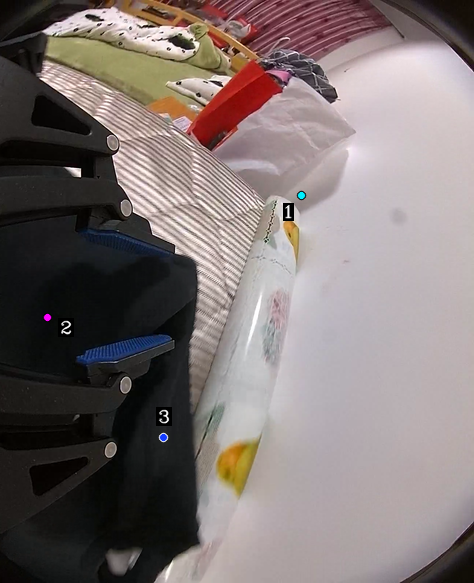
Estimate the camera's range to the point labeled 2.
That's 9.8 cm.
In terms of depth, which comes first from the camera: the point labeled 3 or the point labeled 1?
The point labeled 3 sits closer.
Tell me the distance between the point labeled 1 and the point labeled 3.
approx 36.2 cm
